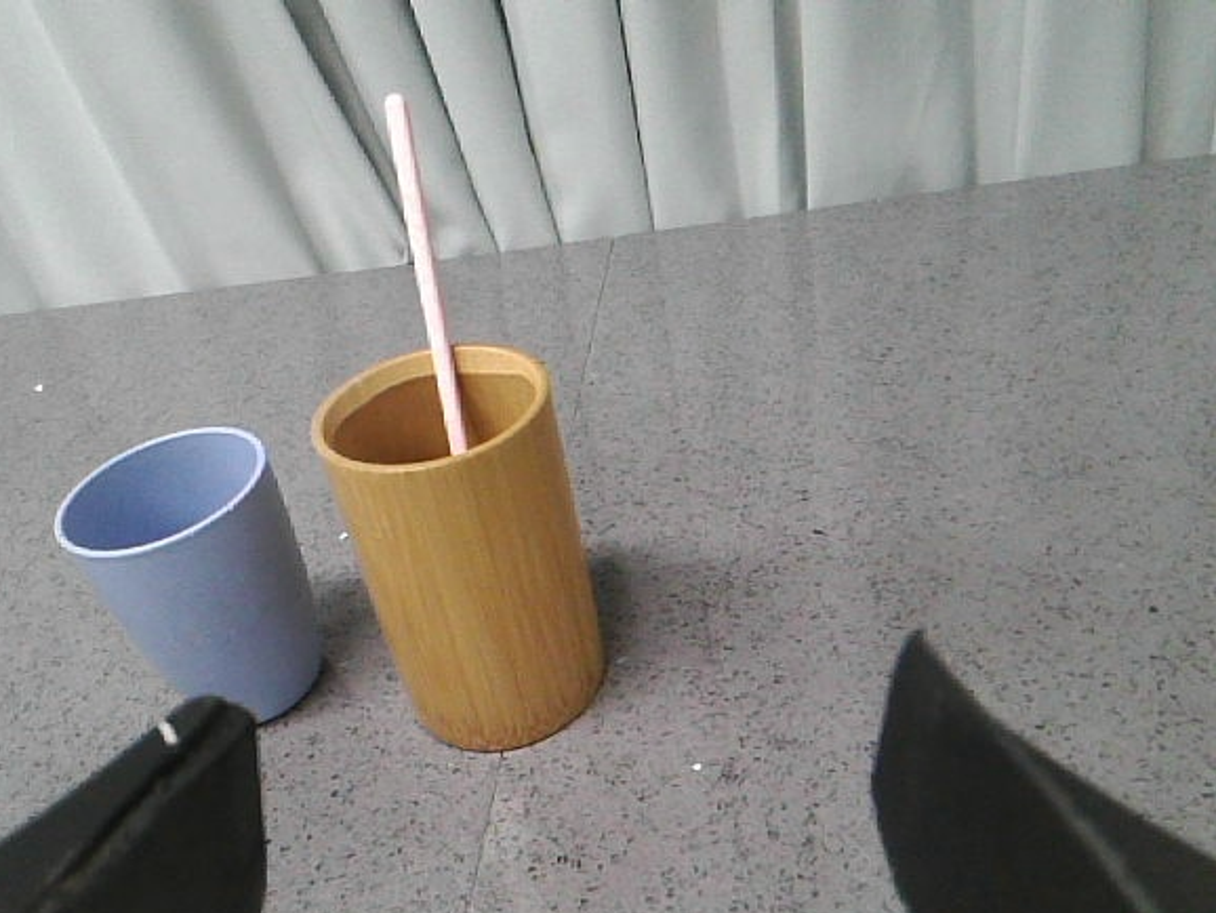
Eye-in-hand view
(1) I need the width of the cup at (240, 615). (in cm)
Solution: 7.2 cm
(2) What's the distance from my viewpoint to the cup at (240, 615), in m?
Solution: 0.383 m
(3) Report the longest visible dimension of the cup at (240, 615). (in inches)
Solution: 4.7 in
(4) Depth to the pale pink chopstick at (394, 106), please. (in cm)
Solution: 36.1 cm
